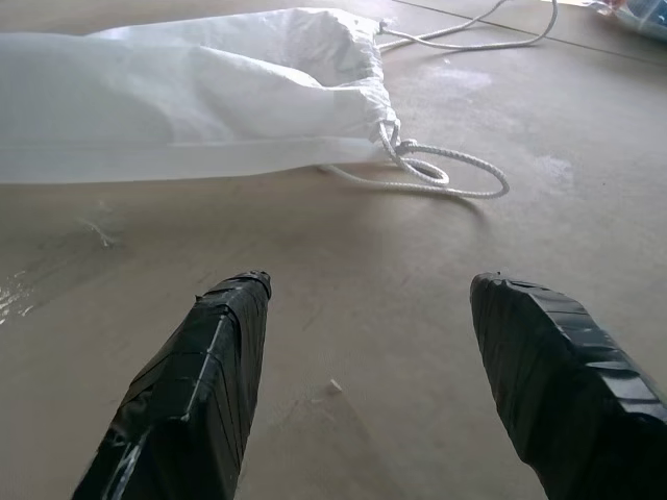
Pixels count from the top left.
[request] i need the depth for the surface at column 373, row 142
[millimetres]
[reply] The depth is 181mm.
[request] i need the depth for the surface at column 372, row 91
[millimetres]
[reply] The depth is 193mm.
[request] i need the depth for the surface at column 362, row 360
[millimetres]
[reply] The depth is 137mm.
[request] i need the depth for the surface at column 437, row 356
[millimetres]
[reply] The depth is 136mm.
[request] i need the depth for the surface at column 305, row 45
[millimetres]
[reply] The depth is 252mm.
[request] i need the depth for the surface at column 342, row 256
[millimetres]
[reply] The depth is 172mm.
